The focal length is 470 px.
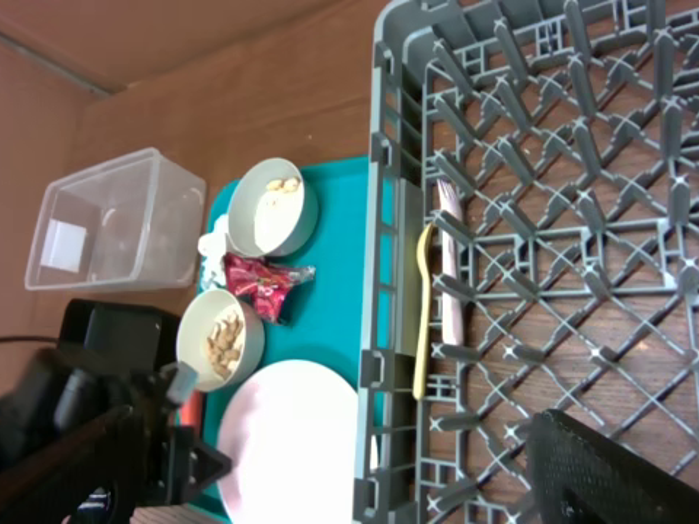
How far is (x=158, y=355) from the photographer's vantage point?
2.037ft

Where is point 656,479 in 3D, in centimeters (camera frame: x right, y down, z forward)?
(4.2, 3.0, 6.5)

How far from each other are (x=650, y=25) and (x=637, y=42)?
20 mm

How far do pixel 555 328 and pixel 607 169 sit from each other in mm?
139

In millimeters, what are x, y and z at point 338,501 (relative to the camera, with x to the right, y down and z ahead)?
(-11, 229, 450)

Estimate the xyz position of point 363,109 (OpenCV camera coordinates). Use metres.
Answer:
(0.016, -0.183, 0.569)

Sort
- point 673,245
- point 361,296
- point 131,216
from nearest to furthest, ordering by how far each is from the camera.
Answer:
point 673,245 → point 361,296 → point 131,216

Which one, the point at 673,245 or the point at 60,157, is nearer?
the point at 673,245

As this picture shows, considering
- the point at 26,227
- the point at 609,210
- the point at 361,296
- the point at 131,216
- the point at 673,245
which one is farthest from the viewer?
the point at 26,227

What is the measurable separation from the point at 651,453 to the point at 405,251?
0.235m

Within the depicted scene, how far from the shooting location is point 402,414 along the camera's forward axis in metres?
0.407

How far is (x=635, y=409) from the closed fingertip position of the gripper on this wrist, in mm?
335

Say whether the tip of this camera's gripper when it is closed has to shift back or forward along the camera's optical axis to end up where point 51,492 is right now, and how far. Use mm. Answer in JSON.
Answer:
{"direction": "back", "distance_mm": 31}

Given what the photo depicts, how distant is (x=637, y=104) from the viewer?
39.2 cm

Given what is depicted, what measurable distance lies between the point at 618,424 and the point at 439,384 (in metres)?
0.137

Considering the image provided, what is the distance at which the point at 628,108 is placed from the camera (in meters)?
0.395

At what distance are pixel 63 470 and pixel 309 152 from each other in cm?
56.1

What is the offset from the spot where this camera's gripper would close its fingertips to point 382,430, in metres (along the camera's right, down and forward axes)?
(0.029, 0.098, 0.278)

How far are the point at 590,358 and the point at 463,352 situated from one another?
9.5 cm

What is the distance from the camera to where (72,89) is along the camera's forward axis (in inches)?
39.47

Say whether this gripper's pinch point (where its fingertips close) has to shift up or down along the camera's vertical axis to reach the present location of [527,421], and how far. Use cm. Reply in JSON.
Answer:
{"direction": "down", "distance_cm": 9.3}

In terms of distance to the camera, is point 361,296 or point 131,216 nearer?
point 361,296

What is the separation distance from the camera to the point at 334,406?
1.567ft

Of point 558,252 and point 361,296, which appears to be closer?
point 558,252

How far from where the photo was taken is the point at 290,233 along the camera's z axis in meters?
0.528

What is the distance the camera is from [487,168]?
0.445 meters

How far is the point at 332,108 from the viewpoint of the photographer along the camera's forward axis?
59.7 cm
